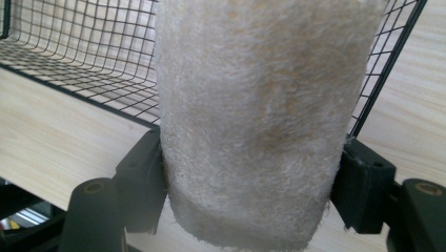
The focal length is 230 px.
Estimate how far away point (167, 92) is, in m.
0.06
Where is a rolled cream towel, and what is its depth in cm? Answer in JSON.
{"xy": [252, 121], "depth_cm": 5.6}
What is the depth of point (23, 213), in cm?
126.6
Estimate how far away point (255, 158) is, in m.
0.06
